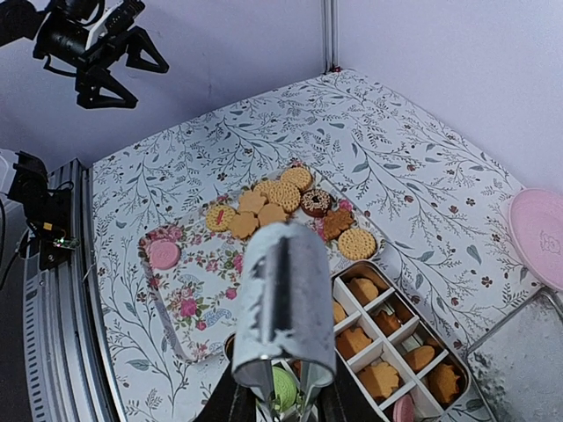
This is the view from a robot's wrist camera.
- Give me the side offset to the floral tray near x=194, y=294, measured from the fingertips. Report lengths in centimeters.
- Left 11.1 centimeters
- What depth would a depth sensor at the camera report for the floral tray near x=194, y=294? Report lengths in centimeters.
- Around 35.7 centimeters
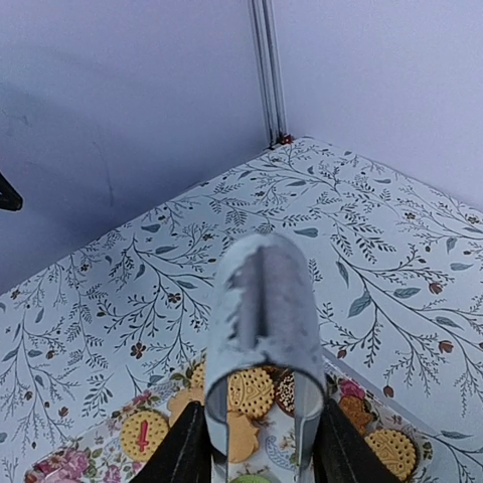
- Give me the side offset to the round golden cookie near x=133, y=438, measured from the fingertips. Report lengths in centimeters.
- Left 10.6 centimeters
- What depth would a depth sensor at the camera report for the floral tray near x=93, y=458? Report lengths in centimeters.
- Around 23.7 centimeters
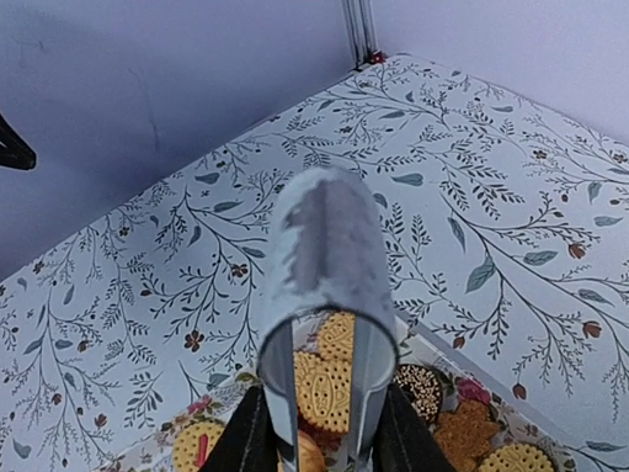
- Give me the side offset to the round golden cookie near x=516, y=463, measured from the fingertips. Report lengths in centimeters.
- Right 11.3 centimeters
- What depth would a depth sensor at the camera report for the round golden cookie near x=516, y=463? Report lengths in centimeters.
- Around 18.8 centimeters
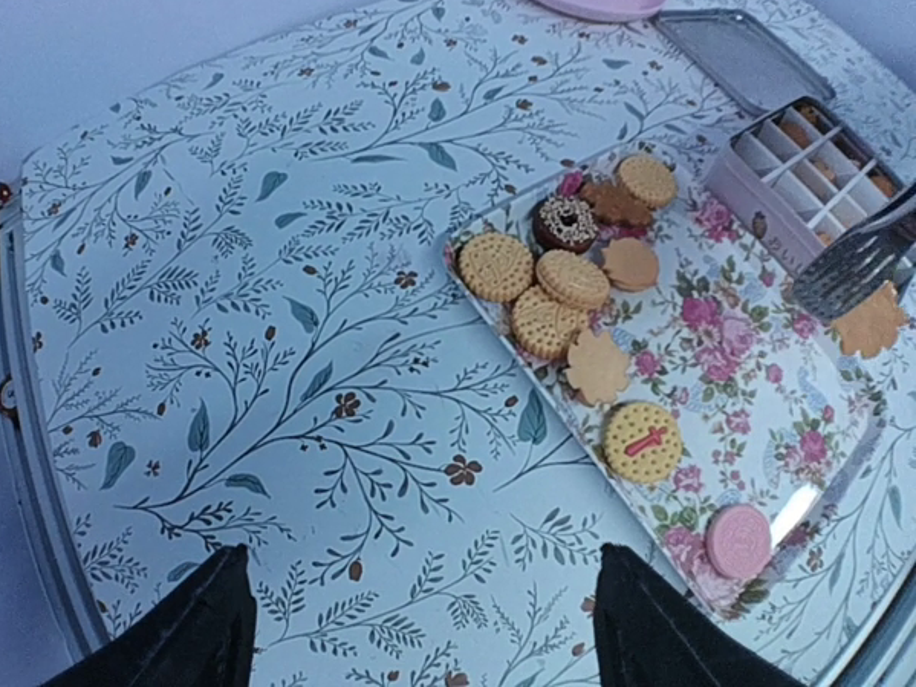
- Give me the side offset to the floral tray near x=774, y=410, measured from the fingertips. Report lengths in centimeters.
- Right 22.9 centimeters
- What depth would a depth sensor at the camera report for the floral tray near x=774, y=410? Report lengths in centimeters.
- Around 28.3 centimeters
